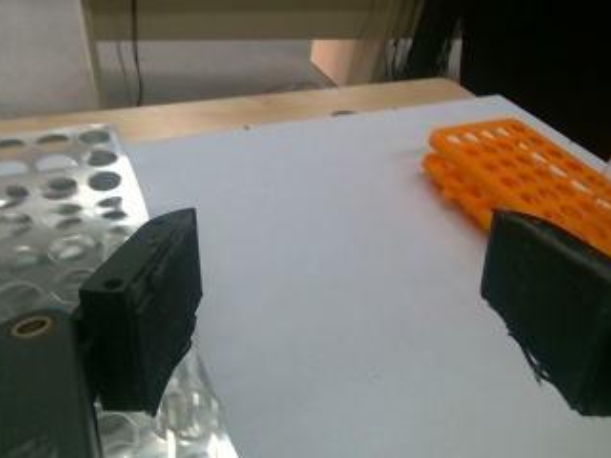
closer to camera: the spot at column 56, row 50 or the spot at column 516, row 275? Answer in a sentence.
The spot at column 516, row 275 is in front.
Based on this photo, what's the distance between the spot at column 485, row 25 and the spot at column 270, row 319? Answer in a sentence.
My estimate is 135.5 cm.
What's the depth of the spot at column 379, row 342 in this frame? Tell me briefly.
Around 26.9 cm.
Could you check if the spot at column 18, row 149 is closer to the camera than 45 cm? Return a boolean.
true
Find the distance between the spot at column 270, row 319 and the camera. Answer in a sentence.
It's 26.8 cm away.
Seen from the camera, which is farther off, the spot at column 485, row 25 or the spot at column 102, row 92? Tell me briefly.
Farther: the spot at column 102, row 92
